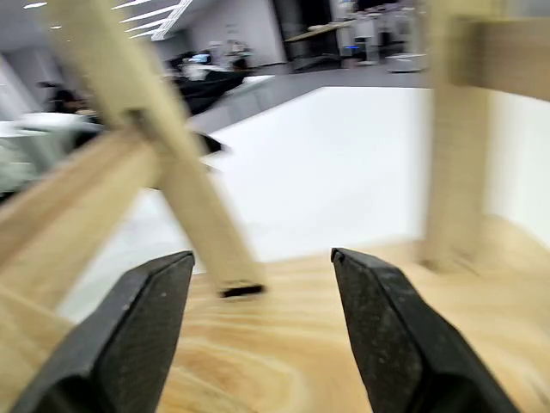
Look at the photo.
> In this picture, how far from the camera is point (157, 311)?
7.1 centimetres
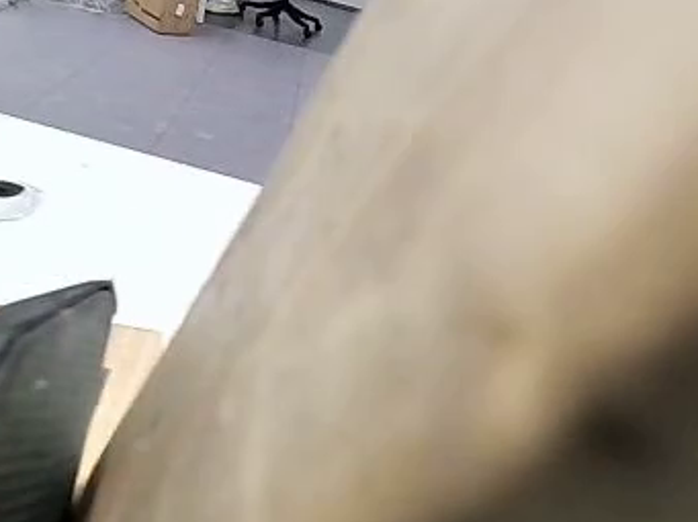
> In this picture, how far from the camera is point (410, 502)?
5.1 centimetres
